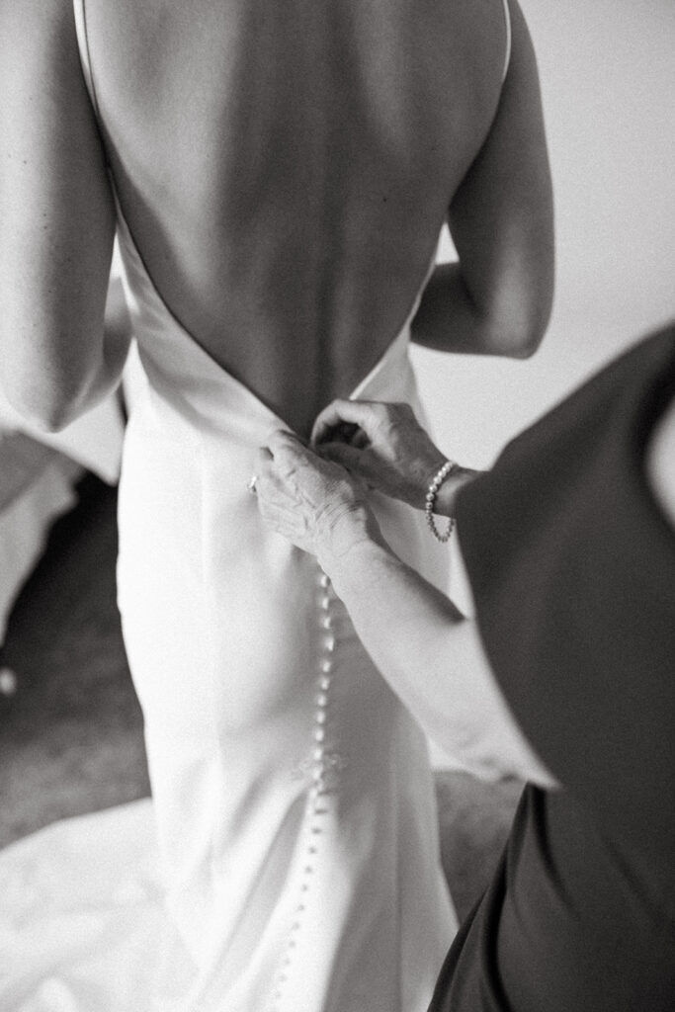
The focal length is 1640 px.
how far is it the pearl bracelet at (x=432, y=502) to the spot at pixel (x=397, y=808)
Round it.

~37cm

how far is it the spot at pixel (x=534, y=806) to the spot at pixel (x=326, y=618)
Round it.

~31cm

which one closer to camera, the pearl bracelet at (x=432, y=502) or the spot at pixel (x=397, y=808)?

the pearl bracelet at (x=432, y=502)

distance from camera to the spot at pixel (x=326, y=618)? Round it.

~143cm

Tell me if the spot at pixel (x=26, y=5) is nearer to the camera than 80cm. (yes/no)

no

